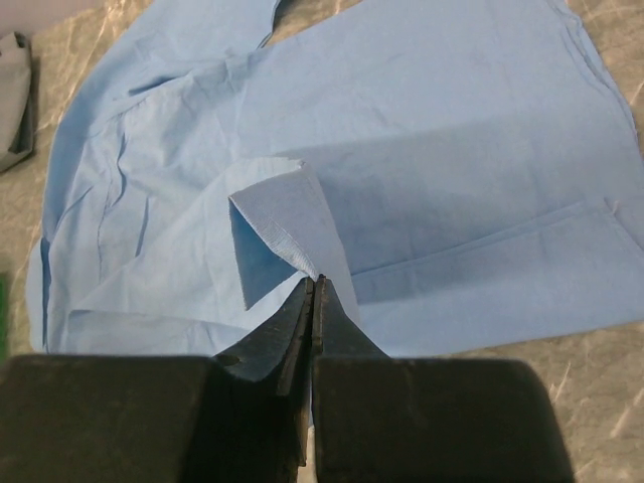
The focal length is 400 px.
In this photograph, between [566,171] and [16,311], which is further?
[16,311]

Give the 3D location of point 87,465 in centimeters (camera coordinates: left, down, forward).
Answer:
(1.8, 1.7, 2.9)

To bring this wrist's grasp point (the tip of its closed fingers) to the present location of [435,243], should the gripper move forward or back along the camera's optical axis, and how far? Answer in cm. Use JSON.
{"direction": "forward", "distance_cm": 20.2}

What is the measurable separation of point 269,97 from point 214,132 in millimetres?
76

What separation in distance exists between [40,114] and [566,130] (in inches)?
26.21

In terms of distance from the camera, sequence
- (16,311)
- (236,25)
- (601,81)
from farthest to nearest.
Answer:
(16,311) > (236,25) > (601,81)

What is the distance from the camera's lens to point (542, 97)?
0.335 meters

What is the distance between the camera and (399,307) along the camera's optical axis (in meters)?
0.355

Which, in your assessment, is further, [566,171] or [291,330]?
[566,171]

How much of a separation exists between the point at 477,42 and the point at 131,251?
1.430 ft

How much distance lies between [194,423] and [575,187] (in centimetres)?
36.0

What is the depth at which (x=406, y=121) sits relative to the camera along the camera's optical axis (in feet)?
1.228

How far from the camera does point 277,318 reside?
0.336 ft

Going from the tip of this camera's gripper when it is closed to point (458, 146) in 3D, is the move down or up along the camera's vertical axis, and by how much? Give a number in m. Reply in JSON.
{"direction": "up", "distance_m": 0.102}

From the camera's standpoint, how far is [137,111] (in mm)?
468

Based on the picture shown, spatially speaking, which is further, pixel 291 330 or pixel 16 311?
pixel 16 311

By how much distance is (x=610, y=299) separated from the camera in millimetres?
300

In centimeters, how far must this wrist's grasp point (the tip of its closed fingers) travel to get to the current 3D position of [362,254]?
22.7

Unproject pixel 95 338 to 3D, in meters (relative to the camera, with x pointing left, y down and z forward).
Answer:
(0.284, 0.120, 0.474)

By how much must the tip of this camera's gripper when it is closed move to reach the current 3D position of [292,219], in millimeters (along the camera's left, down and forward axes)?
(10, -26, 12)

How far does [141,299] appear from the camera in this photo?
0.429m

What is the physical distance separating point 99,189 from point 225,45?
0.243 metres

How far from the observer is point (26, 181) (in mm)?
559

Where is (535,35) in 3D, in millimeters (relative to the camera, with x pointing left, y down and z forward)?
(-180, -179, 343)

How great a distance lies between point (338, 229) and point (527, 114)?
0.195 m

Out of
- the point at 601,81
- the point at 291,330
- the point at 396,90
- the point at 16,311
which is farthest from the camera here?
the point at 16,311

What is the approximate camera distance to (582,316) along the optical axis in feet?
0.998
